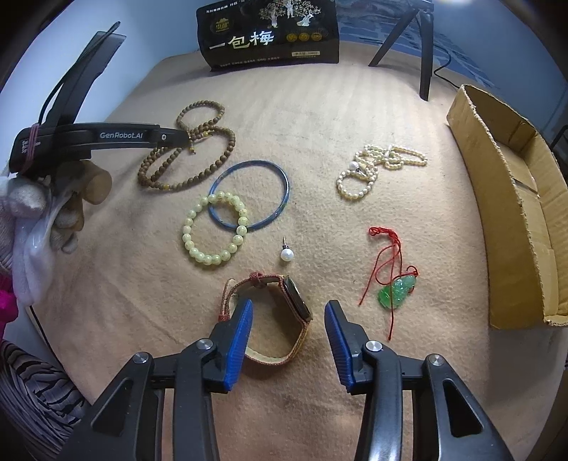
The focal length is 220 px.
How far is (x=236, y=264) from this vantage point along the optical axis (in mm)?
159

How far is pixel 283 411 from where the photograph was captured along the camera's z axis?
0.118 metres

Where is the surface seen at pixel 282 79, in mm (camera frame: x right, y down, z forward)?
(-6, -247, 255)

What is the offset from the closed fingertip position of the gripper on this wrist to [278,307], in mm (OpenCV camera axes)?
(-6, 6, 15)

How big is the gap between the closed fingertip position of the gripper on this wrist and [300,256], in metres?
0.040

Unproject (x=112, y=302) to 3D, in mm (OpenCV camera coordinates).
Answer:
(-174, 57, 163)

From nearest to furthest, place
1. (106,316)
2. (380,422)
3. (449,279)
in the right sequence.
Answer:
(380,422), (449,279), (106,316)

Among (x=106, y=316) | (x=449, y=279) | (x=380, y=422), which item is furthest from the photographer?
(x=106, y=316)

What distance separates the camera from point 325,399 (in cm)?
11.8

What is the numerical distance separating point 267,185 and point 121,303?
17.9 cm

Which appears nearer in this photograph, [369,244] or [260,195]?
[369,244]

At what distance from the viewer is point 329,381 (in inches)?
4.81

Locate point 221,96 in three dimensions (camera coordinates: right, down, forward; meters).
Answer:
(-0.094, -0.220, 0.255)

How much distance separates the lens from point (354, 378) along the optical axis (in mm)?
62

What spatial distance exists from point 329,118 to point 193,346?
237 mm

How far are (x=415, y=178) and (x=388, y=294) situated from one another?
0.109 metres

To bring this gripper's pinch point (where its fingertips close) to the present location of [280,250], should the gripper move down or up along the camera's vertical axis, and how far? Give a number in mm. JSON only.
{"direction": "up", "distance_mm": 33}

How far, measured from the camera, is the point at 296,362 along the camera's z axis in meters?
0.130

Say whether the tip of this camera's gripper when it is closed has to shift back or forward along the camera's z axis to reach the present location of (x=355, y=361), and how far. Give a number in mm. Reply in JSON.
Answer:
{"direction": "back", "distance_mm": 61}

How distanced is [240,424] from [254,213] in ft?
0.543

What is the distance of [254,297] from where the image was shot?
0.149 metres

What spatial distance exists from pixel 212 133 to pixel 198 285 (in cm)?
17.5

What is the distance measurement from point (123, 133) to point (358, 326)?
0.193 meters

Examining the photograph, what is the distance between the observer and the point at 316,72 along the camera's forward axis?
256mm

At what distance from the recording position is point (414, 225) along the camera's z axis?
151 millimetres

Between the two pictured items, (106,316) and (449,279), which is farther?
(106,316)

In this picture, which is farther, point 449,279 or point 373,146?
point 373,146
